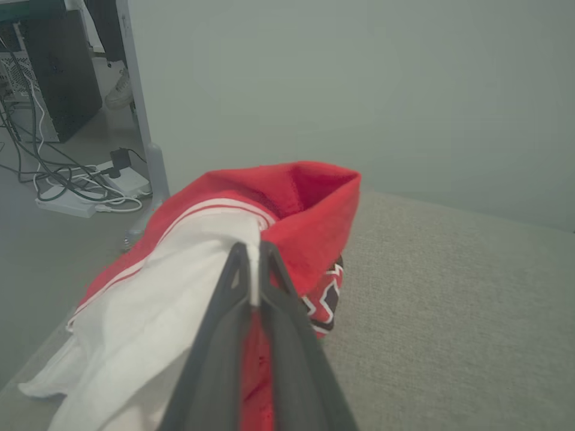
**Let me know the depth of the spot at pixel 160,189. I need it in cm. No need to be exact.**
approx. 79 centimeters

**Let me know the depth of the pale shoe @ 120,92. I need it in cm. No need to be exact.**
approx. 143 centimeters

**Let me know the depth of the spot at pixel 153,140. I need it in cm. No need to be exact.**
approx. 71 centimeters

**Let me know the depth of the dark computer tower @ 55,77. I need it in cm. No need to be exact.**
approx. 116 centimeters

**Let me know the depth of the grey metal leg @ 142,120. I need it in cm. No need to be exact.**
approx. 68 centimeters

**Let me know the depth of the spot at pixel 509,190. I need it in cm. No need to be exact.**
approx. 59 centimeters

